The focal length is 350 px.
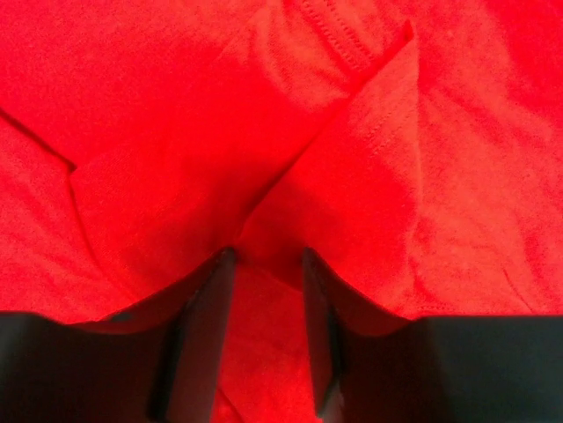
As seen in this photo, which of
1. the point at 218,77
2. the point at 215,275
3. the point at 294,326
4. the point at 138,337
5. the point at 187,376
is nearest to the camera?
the point at 138,337

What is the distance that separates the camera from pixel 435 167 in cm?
15.2

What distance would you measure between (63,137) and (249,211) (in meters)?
0.077

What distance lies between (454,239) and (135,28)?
6.37 inches

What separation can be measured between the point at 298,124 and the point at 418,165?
0.054 metres

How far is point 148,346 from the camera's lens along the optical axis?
0.055 m

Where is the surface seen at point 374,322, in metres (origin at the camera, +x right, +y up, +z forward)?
(0.019, -0.022, 0.071)

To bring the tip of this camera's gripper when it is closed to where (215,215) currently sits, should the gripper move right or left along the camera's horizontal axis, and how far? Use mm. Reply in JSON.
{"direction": "left", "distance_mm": 21}

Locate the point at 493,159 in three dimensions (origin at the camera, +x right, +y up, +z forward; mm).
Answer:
(96, 26, 154)

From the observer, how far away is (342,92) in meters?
0.137

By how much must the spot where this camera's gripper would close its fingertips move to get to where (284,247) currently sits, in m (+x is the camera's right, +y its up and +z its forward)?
(0.008, 0.003, 0.001)

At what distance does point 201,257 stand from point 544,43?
170 millimetres

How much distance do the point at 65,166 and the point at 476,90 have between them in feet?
0.560

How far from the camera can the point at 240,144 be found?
137 millimetres

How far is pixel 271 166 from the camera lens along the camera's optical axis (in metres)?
0.142

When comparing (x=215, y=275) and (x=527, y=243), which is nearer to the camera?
(x=215, y=275)

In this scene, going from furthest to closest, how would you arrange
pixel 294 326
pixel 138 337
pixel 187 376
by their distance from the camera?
pixel 294 326 > pixel 187 376 > pixel 138 337

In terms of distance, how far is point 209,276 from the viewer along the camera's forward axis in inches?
4.16

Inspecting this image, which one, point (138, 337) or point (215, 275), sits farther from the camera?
point (215, 275)

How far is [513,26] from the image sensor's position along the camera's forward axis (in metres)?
0.139

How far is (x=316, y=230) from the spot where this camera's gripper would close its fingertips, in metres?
0.024

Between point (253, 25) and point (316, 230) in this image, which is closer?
point (253, 25)

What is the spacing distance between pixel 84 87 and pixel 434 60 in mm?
136

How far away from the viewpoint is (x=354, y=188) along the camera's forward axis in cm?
14.5

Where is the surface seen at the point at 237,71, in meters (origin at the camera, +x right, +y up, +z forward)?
(-0.017, 0.055, 0.130)

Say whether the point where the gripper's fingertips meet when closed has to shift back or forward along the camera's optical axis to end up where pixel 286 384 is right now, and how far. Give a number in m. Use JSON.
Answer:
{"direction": "forward", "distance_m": 0.025}

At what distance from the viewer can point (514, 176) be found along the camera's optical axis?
15.8cm
